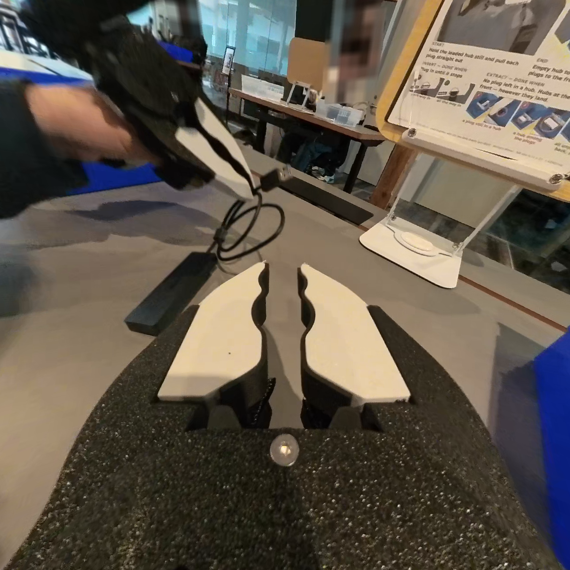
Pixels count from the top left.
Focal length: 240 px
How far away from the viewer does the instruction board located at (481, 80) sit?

0.330 m from the camera.

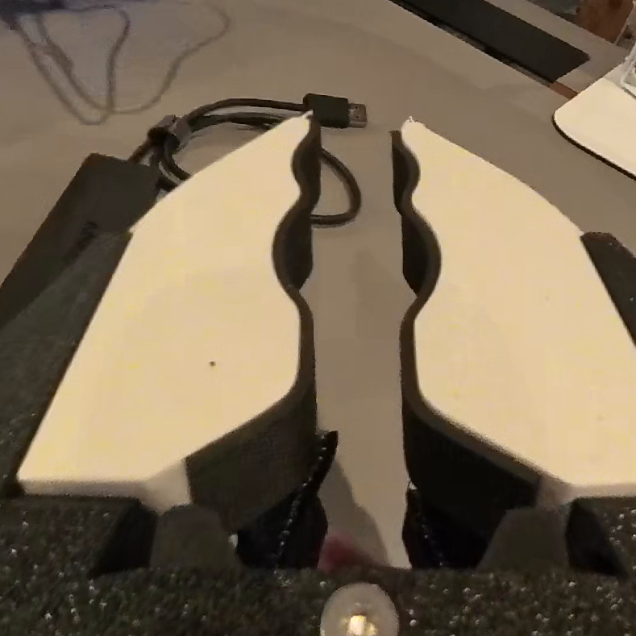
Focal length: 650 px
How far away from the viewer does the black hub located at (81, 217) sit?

0.247 m from the camera.

